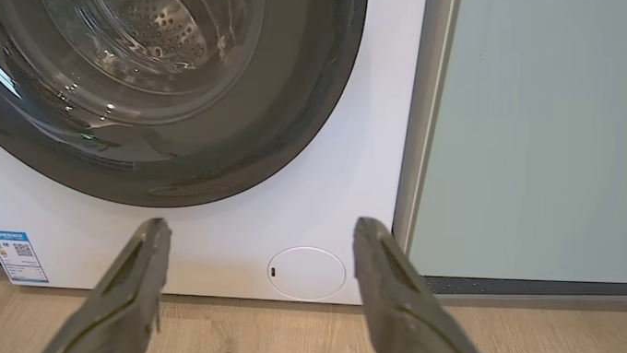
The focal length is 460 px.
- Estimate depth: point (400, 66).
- 49.5cm
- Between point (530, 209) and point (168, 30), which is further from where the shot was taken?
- Point (530, 209)
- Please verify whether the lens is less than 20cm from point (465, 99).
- No
